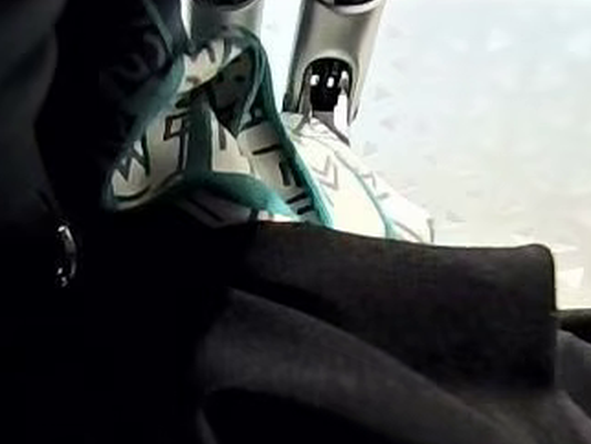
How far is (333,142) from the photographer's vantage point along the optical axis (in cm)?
15.6

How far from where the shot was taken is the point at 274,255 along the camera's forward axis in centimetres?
9.6

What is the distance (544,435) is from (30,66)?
9.6cm

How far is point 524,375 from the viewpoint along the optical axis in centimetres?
10.1

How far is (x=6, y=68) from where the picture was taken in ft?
0.229

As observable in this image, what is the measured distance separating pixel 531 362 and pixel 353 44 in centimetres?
10.6

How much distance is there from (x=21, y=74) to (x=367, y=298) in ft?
0.202

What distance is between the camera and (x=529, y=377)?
101 mm

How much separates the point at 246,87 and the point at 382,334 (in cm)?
5.4

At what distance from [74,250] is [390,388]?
0.054 m

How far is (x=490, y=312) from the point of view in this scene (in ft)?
0.352

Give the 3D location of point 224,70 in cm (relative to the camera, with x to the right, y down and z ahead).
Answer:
(-1.4, -2.9, 11.4)

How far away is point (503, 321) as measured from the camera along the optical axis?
106 millimetres

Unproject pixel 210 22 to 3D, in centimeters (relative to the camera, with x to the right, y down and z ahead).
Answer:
(-1.8, -4.0, 12.0)

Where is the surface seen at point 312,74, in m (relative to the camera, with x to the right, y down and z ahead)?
(0.004, -0.041, 0.171)

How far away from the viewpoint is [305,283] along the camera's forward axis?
0.309 feet

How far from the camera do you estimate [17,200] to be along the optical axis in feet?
0.264
